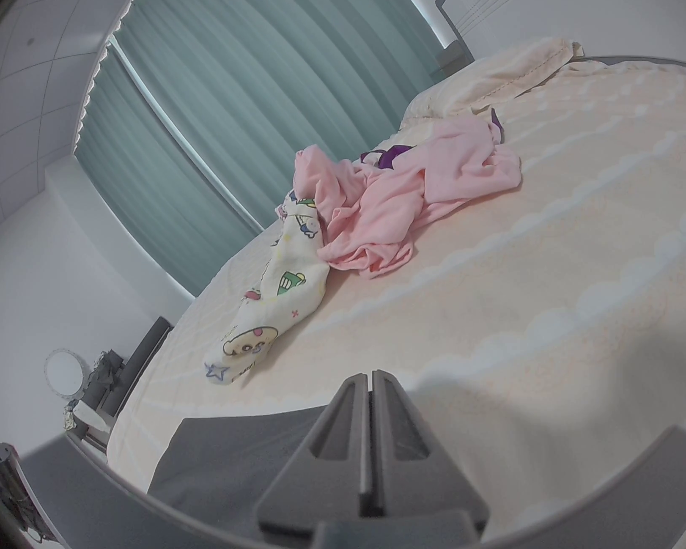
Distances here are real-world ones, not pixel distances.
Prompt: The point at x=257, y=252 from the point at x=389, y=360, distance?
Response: Around 78.4 cm

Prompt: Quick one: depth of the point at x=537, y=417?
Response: Around 5.8 cm

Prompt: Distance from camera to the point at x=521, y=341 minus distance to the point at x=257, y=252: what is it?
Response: Around -73.3 cm

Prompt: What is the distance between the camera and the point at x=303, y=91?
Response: Around 108.4 cm

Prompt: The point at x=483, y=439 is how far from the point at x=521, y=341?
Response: Around 4.9 cm

